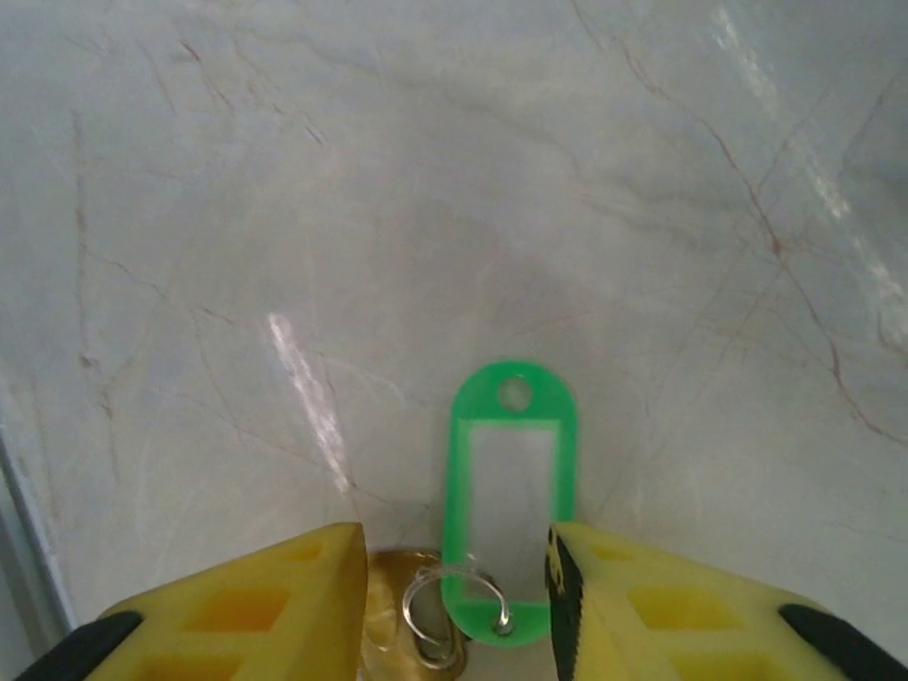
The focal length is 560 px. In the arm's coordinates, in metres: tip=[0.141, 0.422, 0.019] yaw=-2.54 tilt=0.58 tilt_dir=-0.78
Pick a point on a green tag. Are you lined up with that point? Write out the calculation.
Green tag: at (511, 481)
Going straight down, the gripper lands at: (460, 543)
Offset right in the picture ≈ 0.009 m
Offset up in the picture ≈ 0.011 m
Picture right, in the arm's axes = (cos(yaw), sin(yaw)) = (cos(-2.54), sin(-2.54)) = (-0.824, -0.566)
Picture up, in the arm's axes = (-sin(yaw), cos(yaw)) = (0.566, -0.824)
Move = offset right * picture right + offset up * picture up = 0.009 * (-0.824, -0.566) + 0.011 * (0.566, -0.824) = (-0.001, -0.014) m
Target = tip + move = (0.141, 0.422) + (-0.001, -0.014) = (0.140, 0.408) m
Distance to move = sqrt((-0.001)^2 + (-0.014)^2) = 0.014 m
Lined up (within 0.02 m)? 0.014 < 0.02, so yes
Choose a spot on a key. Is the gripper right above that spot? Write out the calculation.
Key: at (399, 617)
Going straight down, the gripper lands at: (460, 543)
Offset right in the picture ≈ -0.012 m
Offset up in the picture ≈ -0.014 m
Picture right, in the arm's axes = (cos(yaw), sin(yaw)) = (cos(-2.54), sin(-2.54)) = (-0.824, -0.566)
Picture up, in the arm's axes = (-sin(yaw), cos(yaw)) = (0.566, -0.824)
Move = offset right * picture right + offset up * picture up = -0.012 * (-0.824, -0.566) + (-0.014) * (0.566, -0.824) = (0.002, 0.018) m
Target = tip + move = (0.141, 0.422) + (0.002, 0.018) = (0.143, 0.440) m
Distance to move = sqrt(0.002^2 + 0.018^2) = 0.018 m
Lined up (within 0.02 m)? 0.018 < 0.02, so yes
